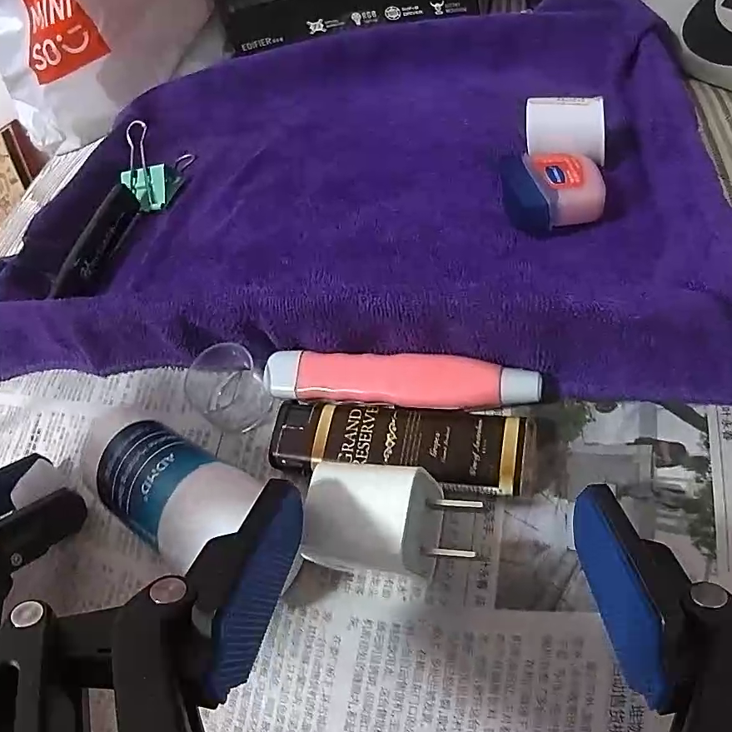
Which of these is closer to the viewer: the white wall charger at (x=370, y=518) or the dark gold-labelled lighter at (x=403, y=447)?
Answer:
The white wall charger sits closer.
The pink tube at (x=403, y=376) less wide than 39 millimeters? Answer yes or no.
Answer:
yes
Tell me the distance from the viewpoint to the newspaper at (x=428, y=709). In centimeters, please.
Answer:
Maybe 10.9 centimeters.
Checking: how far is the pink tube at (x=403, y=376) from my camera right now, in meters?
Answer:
Depth: 0.150 meters.
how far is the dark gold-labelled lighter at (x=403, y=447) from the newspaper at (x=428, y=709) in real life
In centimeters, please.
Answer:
Close to 7.3 centimeters.
